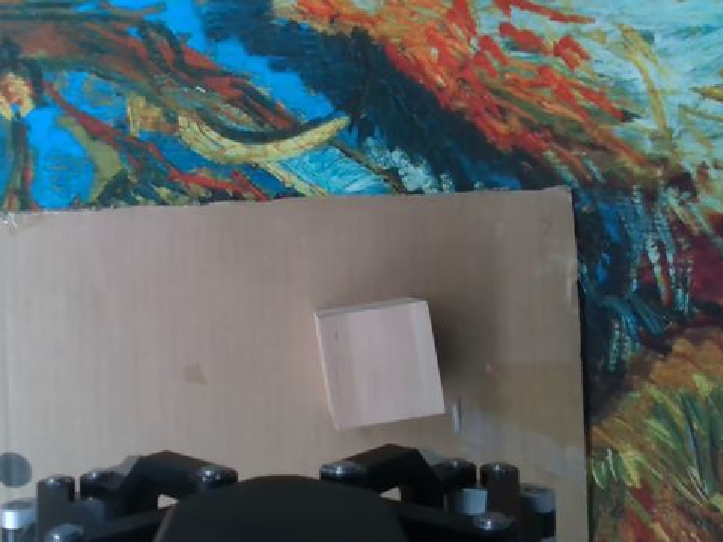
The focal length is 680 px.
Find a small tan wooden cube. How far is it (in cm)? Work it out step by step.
Location: (378, 353)
Edge pixels: (370, 304), (389, 420)
Apparent size = √((389 - 370)² + (420 - 304)²) = 118 px
Real size ≈ 6.2 cm
Distance from the camera = focal length · real size / apparent size = 680 · 6.2 / 118 = 35.7 cm
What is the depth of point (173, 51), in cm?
42.1
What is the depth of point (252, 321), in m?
0.416
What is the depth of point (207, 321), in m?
0.416
